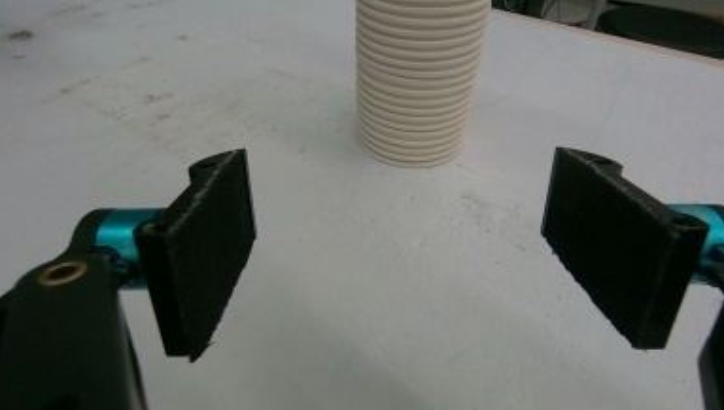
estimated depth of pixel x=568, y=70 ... 34.6 cm.
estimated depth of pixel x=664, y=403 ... 15.2 cm.
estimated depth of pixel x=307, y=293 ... 18.6 cm.
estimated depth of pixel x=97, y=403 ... 4.7 cm.
